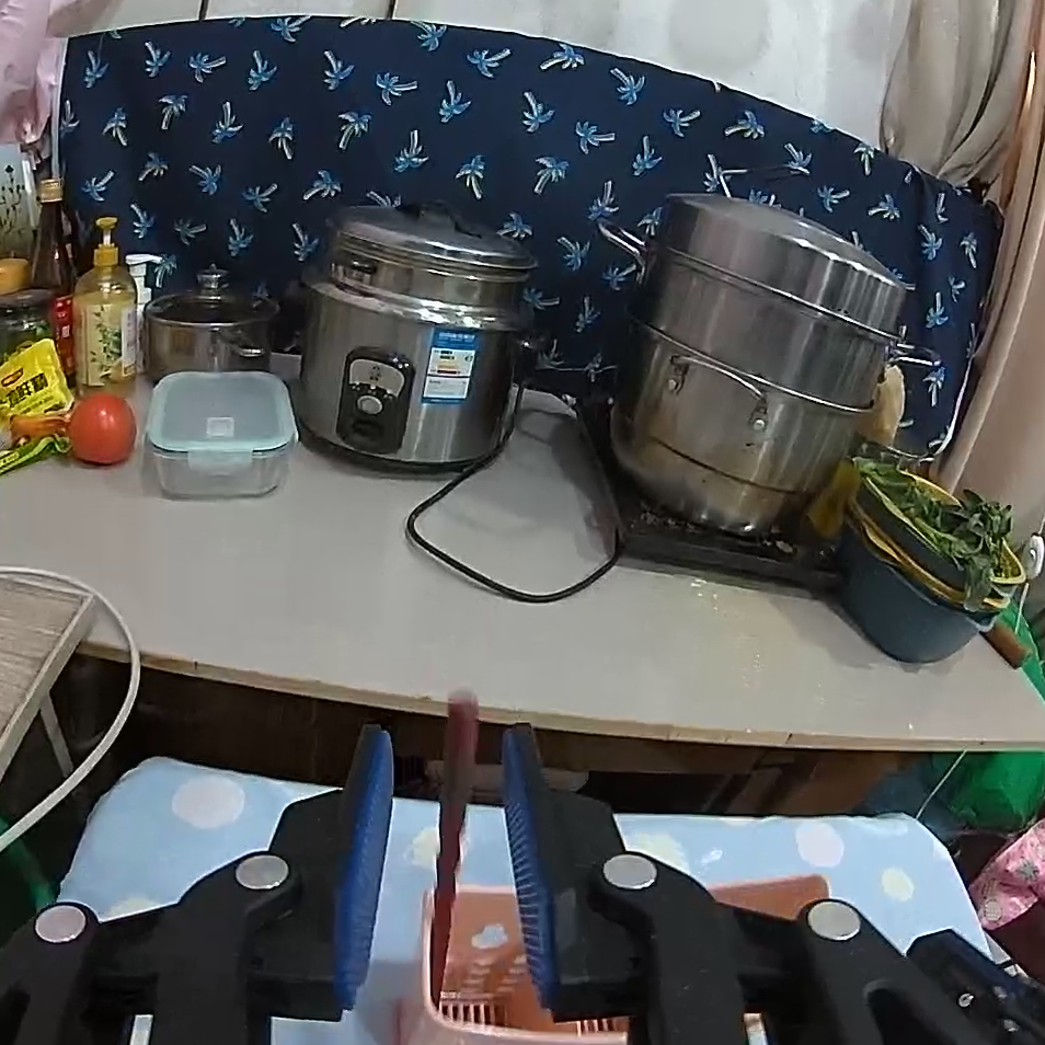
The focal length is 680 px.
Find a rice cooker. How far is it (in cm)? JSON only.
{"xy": [416, 329], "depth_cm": 61.5}
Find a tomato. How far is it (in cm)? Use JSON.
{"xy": [100, 427], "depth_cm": 61.2}
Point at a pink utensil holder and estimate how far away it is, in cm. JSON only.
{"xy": [489, 1041], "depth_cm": 19.8}
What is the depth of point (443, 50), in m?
0.672
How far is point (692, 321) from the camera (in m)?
0.569
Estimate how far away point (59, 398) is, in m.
0.645
